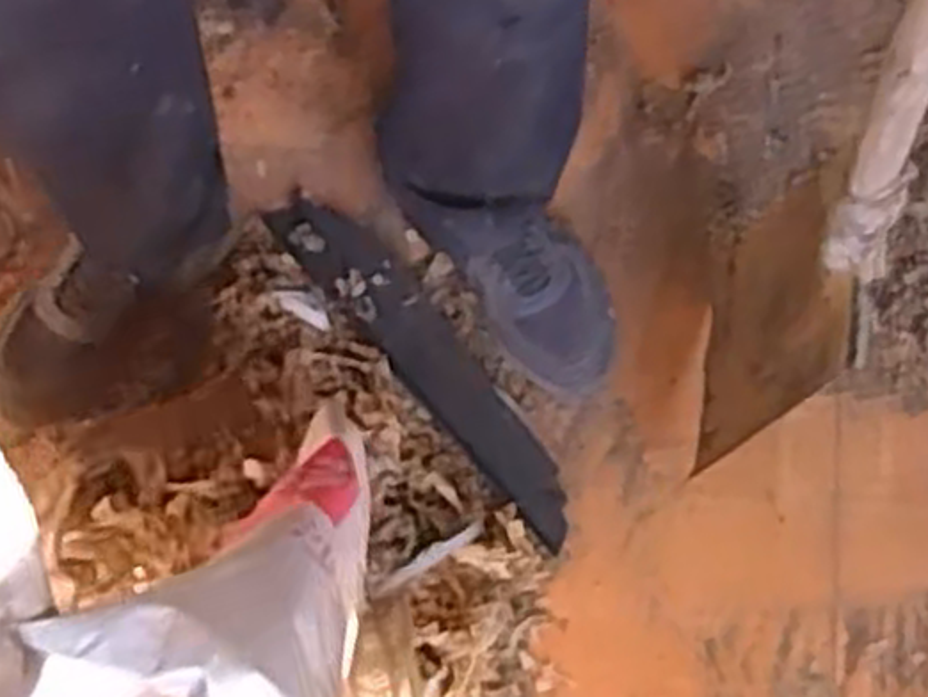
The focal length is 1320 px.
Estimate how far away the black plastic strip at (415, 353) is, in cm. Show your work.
Opposite edges: (288, 205), (568, 526)
Physical span ~ 36.0 cm
Span in the image = sqrt((568 - 288)**2 + (526 - 205)**2) = 426 px
Depth = focal length * physical span / span in the image = 1320 * 36.0 / 426 = 111.5 cm
